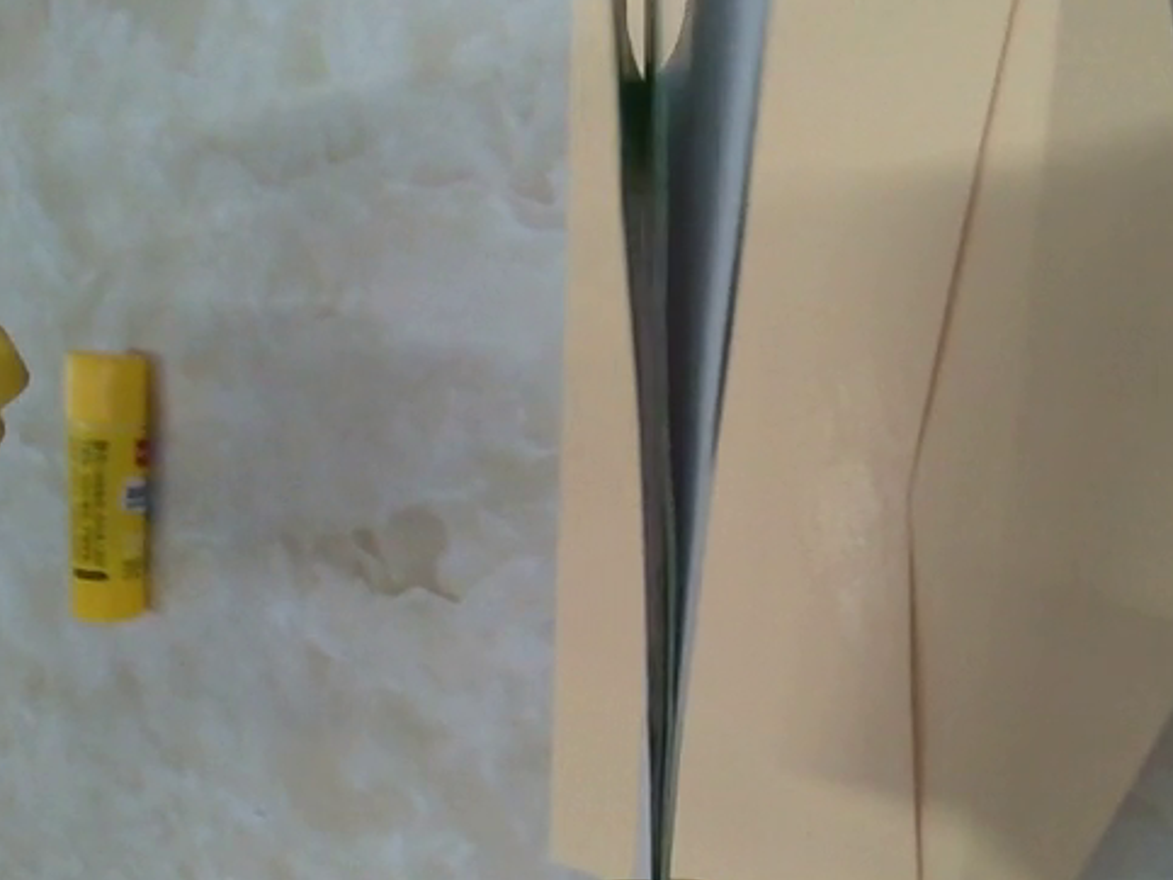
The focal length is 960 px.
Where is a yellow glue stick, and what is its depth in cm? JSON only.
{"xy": [103, 382], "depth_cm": 32.8}
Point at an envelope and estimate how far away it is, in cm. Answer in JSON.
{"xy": [977, 548], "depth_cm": 18.9}
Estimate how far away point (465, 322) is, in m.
0.257
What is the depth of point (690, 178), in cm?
8.1
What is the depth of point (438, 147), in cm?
25.4
